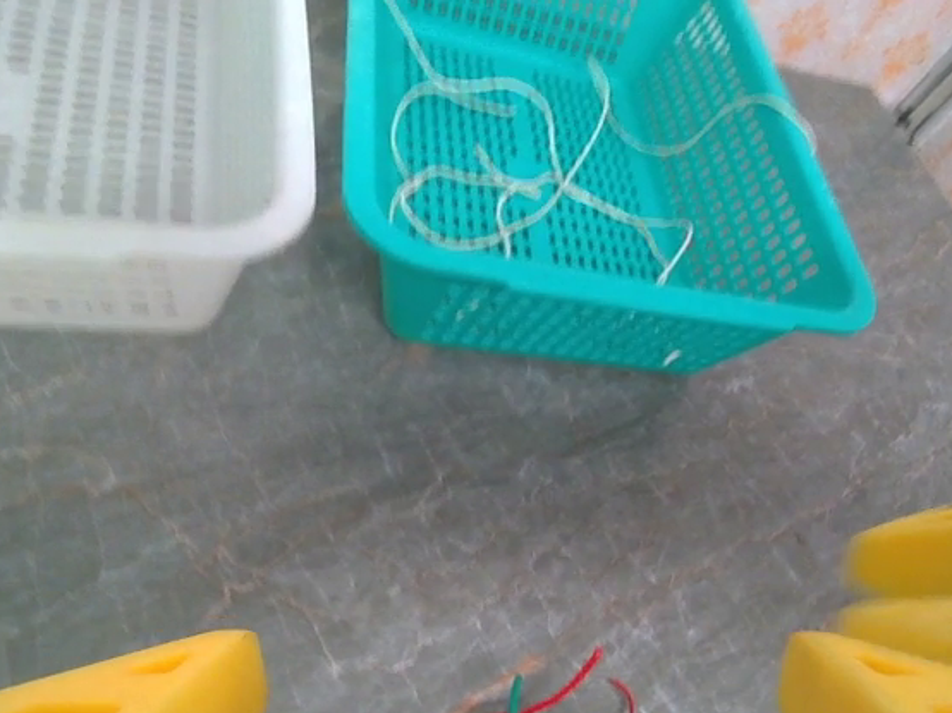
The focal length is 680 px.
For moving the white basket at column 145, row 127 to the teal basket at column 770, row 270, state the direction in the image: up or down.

down

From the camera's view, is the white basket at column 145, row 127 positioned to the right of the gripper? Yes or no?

no

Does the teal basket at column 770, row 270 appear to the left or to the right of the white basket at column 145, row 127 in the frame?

right

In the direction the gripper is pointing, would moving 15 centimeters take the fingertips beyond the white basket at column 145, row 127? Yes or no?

no

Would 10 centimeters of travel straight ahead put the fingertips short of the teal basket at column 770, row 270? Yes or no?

yes

